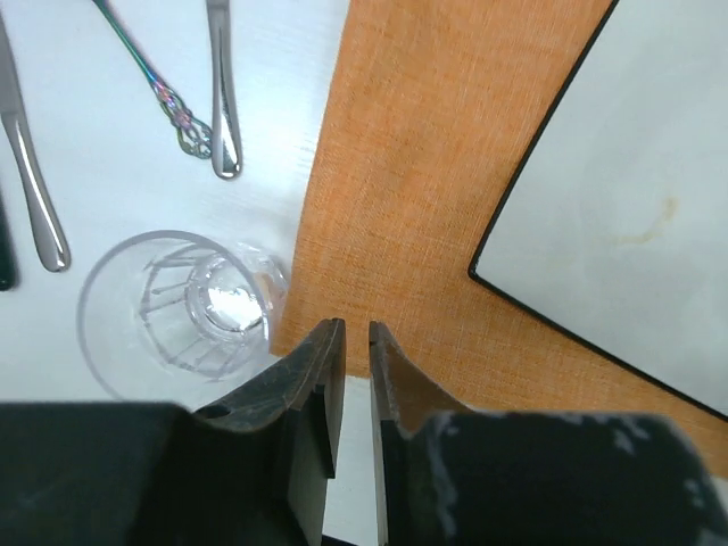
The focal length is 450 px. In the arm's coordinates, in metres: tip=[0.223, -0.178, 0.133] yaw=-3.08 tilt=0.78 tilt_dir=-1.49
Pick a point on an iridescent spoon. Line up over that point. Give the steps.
Iridescent spoon: at (193, 133)
Going straight down, the gripper lands at: (367, 285)
Error right in the picture ≈ -0.105 m
Error up in the picture ≈ 0.089 m
Picture right, in the arm's axes = (cos(yaw), sin(yaw)) = (cos(-3.08), sin(-3.08)) = (-0.998, -0.062)
Picture up, in the arm's axes = (-sin(yaw), cos(yaw)) = (0.062, -0.998)
Move = error right × picture right + error up × picture up = -0.105 × (-0.998, -0.062) + 0.089 × (0.062, -0.998) = (0.110, -0.082) m
Goal = tip + move = (0.223, -0.178) + (0.110, -0.082) = (0.333, -0.260) m
Distance to move = √(0.110² + (-0.082)²) = 0.137 m
Lined up before the move (within 0.02 m)? 0.137 ≥ 0.02, so no
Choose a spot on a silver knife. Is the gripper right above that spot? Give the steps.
Silver knife: at (51, 245)
Going straight down, the gripper lands at: (367, 285)
Error right in the picture ≈ -0.197 m
Error up in the picture ≈ 0.021 m
Picture right, in the arm's axes = (cos(yaw), sin(yaw)) = (cos(-3.08), sin(-3.08)) = (-0.998, -0.062)
Picture up, in the arm's axes = (-sin(yaw), cos(yaw)) = (0.062, -0.998)
Move = error right × picture right + error up × picture up = -0.197 × (-0.998, -0.062) + 0.021 × (0.062, -0.998) = (0.198, -0.009) m
Goal = tip + move = (0.223, -0.178) + (0.198, -0.009) = (0.421, -0.187) m
Distance to move = √(0.198² + (-0.009)²) = 0.198 m
Lined up (within 0.02 m)? 0.198 ≥ 0.02, so no
